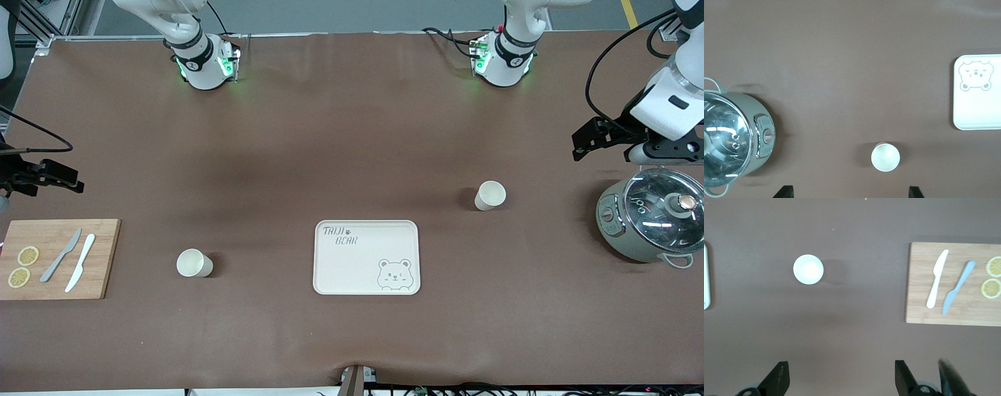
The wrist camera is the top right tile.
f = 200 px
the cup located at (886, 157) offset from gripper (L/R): Right by 7.4 centimetres
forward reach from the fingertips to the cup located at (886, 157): 39.2 centimetres
